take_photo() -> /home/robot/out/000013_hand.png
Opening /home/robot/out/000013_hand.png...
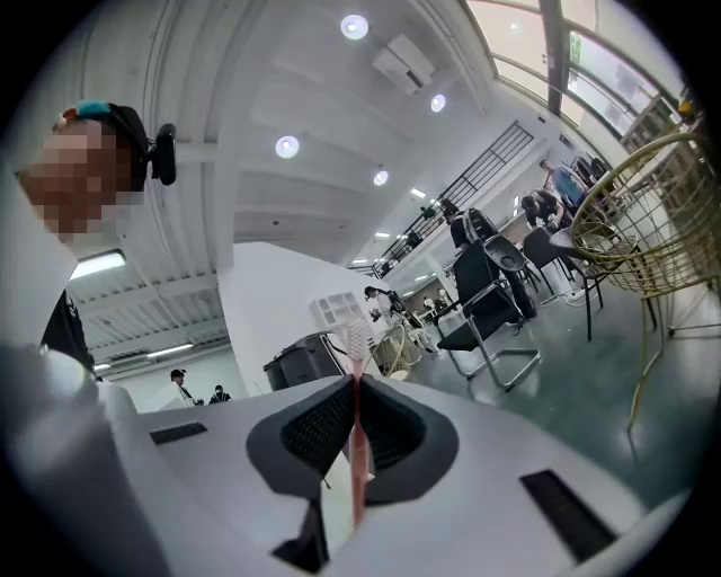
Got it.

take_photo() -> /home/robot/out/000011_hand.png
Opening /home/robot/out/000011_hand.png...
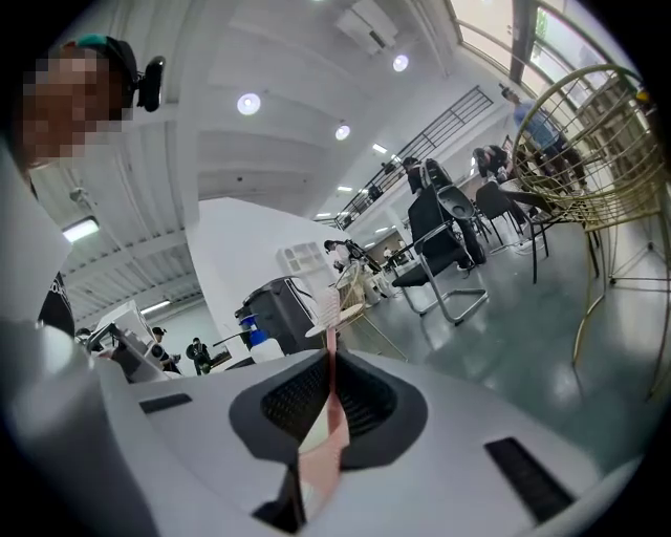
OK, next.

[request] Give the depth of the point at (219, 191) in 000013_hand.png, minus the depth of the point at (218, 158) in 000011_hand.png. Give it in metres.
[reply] -2.33 meters
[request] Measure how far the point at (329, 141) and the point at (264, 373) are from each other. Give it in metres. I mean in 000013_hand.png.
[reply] 5.31 meters
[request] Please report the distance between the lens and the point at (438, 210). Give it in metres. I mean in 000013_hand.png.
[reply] 5.31 meters
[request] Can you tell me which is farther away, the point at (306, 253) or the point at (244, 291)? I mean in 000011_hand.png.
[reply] the point at (306, 253)
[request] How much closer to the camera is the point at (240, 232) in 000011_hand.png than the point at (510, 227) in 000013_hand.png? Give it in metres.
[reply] 2.35 meters
